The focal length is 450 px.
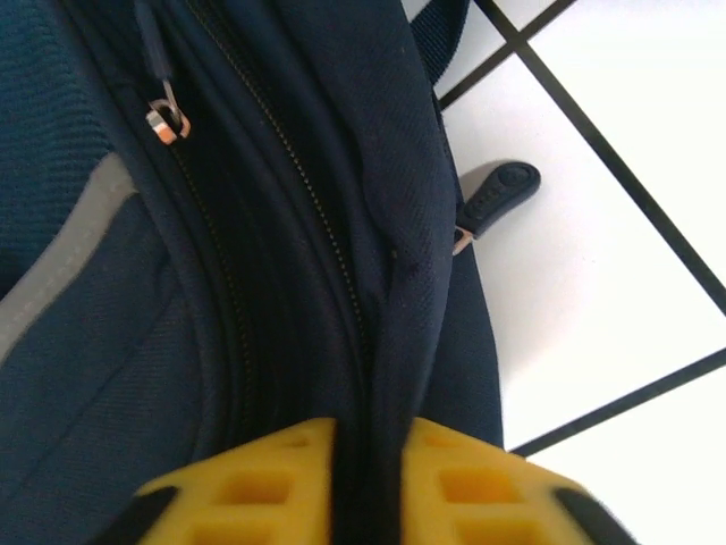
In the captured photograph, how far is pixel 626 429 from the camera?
0.392ft

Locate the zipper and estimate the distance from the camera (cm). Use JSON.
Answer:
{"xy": [329, 250], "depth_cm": 8.5}

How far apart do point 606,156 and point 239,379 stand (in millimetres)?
108

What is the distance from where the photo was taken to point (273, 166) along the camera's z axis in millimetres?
86

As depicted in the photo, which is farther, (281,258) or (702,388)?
(702,388)

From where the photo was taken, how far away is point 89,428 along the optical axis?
0.118 m

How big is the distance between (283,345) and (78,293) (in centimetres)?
6.6

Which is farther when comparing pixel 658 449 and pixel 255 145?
pixel 658 449

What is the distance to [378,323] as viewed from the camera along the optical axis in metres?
0.082

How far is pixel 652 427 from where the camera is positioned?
0.117 m

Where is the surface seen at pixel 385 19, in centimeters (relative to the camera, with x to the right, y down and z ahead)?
(0.5, -5.0, 8.8)

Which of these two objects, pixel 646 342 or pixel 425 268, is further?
pixel 646 342

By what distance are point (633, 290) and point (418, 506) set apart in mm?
90

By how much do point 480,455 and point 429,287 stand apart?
0.029m

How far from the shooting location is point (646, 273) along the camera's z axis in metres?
0.116

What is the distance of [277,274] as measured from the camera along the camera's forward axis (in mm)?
92

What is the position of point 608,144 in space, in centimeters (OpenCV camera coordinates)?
(6.6, -3.5, 11.8)

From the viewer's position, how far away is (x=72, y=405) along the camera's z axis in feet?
0.395
